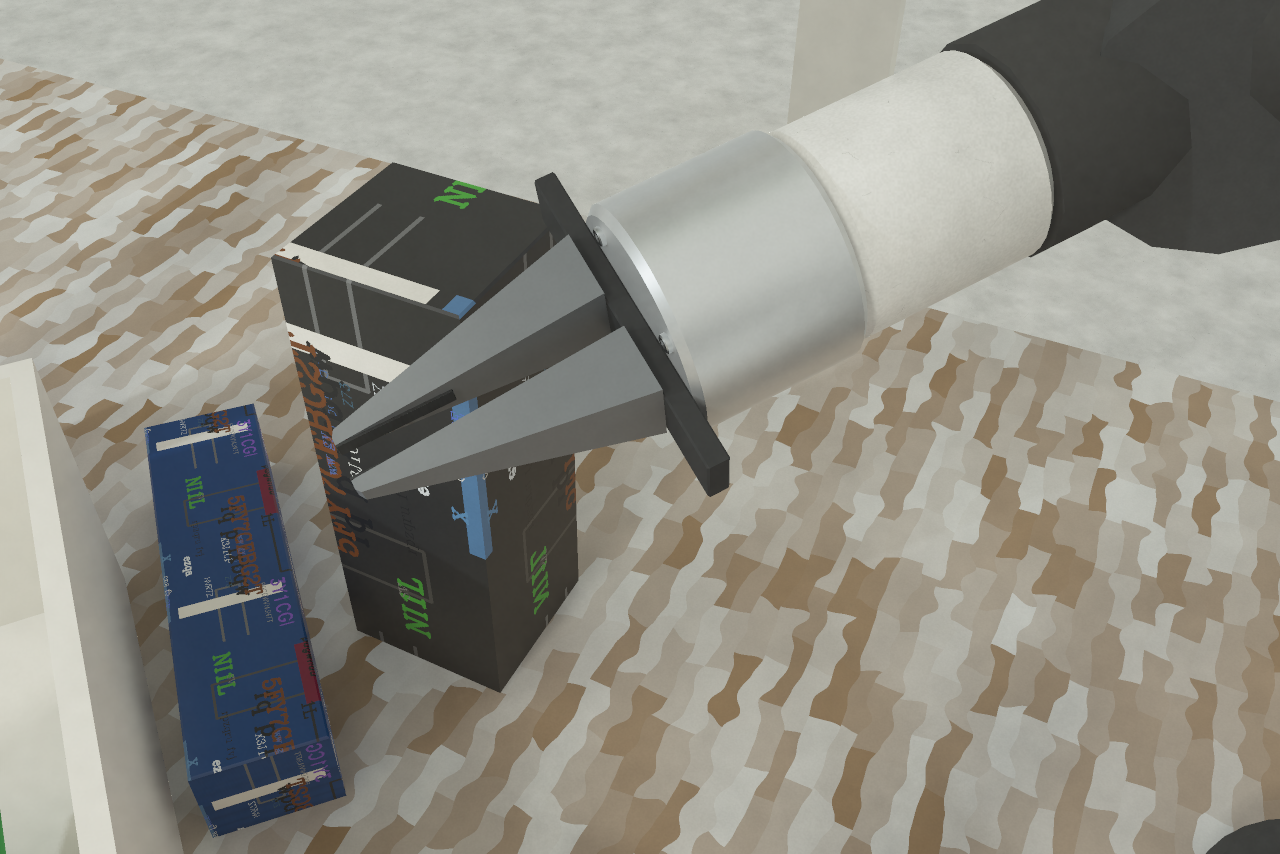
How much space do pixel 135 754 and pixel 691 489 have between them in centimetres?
26.4

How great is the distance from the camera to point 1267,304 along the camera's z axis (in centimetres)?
181.2

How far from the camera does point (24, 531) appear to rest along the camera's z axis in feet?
1.51

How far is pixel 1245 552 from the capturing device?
527mm

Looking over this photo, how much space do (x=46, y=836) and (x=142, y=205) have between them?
16.60 inches

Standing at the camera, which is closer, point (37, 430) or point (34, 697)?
point (37, 430)

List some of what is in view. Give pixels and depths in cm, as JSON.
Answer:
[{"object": "box", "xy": [352, 336], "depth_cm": 37.1}]

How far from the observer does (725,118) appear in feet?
7.28

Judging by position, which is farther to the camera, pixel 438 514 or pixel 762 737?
pixel 762 737

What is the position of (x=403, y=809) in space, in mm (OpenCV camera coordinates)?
(-85, 137, 430)

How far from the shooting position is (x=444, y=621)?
452mm

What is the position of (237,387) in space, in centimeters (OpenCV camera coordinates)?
(-20.1, -2.0, 60.0)

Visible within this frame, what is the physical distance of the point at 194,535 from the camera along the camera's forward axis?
1.556ft

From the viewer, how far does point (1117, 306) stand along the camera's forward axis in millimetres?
1803

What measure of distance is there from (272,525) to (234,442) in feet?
0.18

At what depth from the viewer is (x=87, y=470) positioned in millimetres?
555

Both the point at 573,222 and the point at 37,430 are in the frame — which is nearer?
the point at 573,222

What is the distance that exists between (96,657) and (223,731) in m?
0.07
